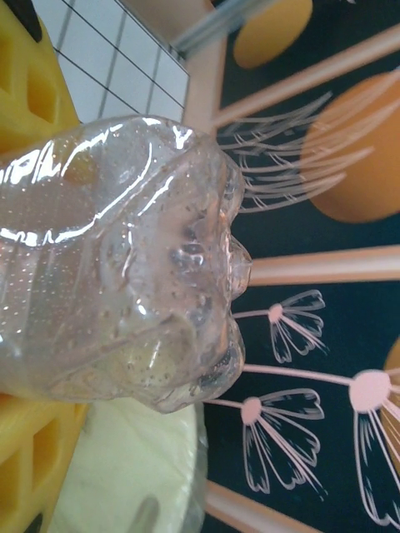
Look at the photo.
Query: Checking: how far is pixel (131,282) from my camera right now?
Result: Relative to the camera, pixel (131,282) sits at a depth of 6.5 centimeters.
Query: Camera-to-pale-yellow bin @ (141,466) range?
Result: In camera coordinates, the pale-yellow bin @ (141,466) has a depth of 34.5 centimeters.
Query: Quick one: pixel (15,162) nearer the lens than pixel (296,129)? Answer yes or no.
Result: Yes
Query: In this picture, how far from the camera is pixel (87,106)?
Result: The depth of pixel (87,106) is 60.2 centimeters.
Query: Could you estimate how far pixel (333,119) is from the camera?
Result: Pixel (333,119) is at a depth of 52.3 centimeters.
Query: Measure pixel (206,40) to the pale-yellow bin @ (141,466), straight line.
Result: The actual distance between pixel (206,40) and the pale-yellow bin @ (141,466) is close to 89.4 centimeters.
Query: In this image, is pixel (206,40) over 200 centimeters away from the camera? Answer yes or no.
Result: No
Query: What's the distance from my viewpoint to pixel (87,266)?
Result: The camera is separated from pixel (87,266) by 6.2 centimeters.
